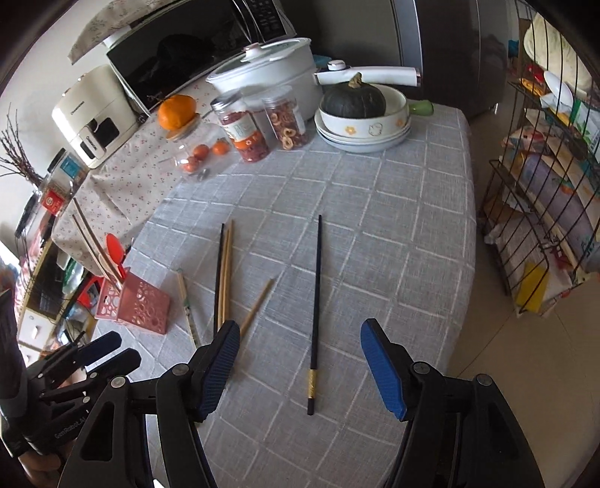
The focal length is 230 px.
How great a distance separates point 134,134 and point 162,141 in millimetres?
101

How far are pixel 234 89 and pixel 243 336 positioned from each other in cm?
39.6

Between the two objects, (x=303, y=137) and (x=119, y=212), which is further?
(x=119, y=212)

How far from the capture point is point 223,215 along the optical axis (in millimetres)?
372

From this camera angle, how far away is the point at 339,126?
0.999 feet

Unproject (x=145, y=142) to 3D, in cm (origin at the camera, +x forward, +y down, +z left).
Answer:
(48.5, -35.3, 45.0)

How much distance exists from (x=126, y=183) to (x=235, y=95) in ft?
1.652

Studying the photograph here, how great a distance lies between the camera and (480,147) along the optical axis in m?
0.587

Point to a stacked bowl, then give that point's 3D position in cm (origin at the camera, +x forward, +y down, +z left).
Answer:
(364, 122), at (27.9, -20.4, -9.0)

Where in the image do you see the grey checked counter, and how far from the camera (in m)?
(394, 225), 0.277 m

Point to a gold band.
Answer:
(312, 383)

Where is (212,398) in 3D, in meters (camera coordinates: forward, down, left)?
(0.071, 0.050, 0.033)

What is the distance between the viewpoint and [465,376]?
0.366 meters

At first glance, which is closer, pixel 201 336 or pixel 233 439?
pixel 233 439

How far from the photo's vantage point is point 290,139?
380mm

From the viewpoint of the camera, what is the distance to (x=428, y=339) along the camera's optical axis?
20.9cm

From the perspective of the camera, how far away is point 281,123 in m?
0.352

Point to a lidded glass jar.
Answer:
[199, 150]

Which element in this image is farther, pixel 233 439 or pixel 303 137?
pixel 303 137

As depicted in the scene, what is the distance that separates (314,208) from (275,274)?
11.0 centimetres

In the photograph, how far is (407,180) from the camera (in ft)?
0.981
